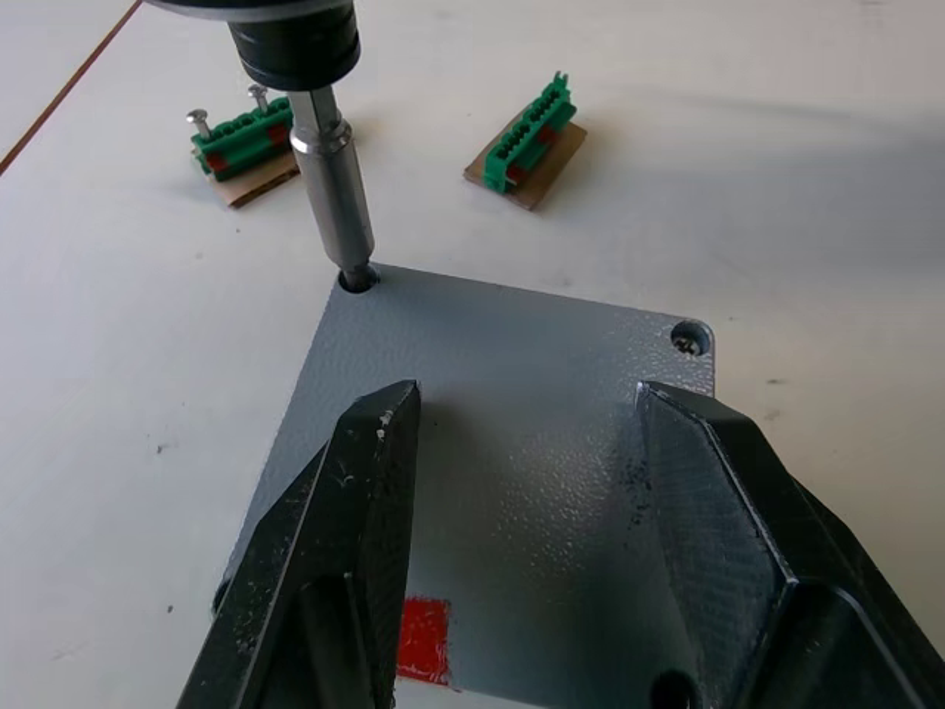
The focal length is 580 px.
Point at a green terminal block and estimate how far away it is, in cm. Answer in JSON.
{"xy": [517, 154], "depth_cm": 18.9}
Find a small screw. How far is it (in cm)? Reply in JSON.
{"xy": [198, 117], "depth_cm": 18.3}
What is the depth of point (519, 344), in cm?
10.3
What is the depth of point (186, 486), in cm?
14.9
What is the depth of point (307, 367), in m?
0.10
